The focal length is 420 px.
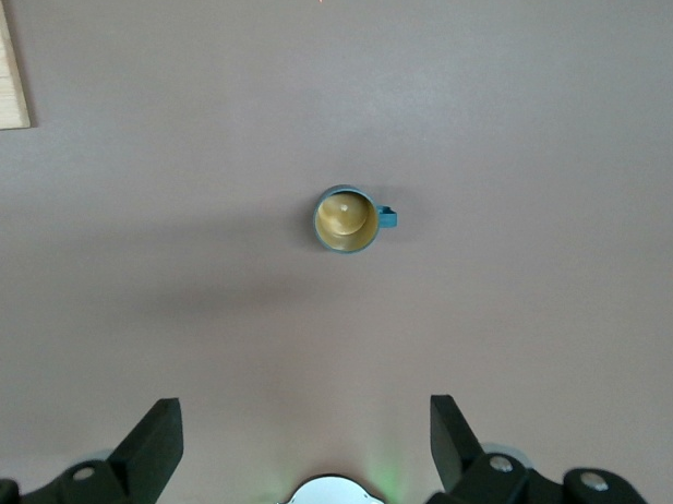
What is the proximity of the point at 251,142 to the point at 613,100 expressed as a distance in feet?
1.65

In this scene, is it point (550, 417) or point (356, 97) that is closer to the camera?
point (356, 97)

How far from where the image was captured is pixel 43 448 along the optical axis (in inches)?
27.78

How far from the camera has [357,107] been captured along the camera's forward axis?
577mm

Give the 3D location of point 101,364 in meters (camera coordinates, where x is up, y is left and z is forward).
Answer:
(-0.181, 0.376, 0.669)

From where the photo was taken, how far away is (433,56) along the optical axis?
1.841 feet

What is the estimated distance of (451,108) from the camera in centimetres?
57.8

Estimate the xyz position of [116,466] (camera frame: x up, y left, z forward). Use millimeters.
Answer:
(-58, 59, 113)

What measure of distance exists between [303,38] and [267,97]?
9.0 centimetres

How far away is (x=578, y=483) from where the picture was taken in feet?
0.31

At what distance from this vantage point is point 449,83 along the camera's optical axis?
57.0 centimetres

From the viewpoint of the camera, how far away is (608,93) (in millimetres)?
574

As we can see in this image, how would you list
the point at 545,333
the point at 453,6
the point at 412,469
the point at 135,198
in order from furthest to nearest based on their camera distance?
the point at 412,469, the point at 545,333, the point at 135,198, the point at 453,6

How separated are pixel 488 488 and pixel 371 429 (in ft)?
2.14

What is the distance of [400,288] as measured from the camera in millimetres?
642

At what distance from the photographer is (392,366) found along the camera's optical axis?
0.67 meters

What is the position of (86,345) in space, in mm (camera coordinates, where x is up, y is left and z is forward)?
(-148, 395, 661)

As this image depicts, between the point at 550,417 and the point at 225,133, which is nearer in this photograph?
the point at 225,133

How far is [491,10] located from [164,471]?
2.042 ft

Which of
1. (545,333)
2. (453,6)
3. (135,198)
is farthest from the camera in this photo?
(545,333)

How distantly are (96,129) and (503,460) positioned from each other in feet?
2.12

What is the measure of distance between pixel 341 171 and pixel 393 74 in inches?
5.77
